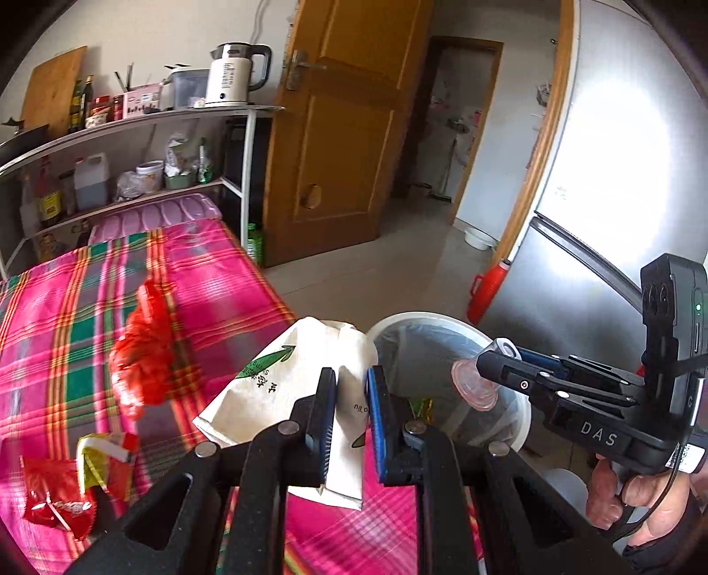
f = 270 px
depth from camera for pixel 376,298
1.236 m

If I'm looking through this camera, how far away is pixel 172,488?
0.048 m

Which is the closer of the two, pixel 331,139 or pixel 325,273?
Pixel 331,139

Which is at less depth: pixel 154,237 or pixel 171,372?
Pixel 171,372

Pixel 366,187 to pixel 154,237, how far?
1.234 m

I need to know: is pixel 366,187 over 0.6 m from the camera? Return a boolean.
True

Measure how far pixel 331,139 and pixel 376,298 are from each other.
0.756 m

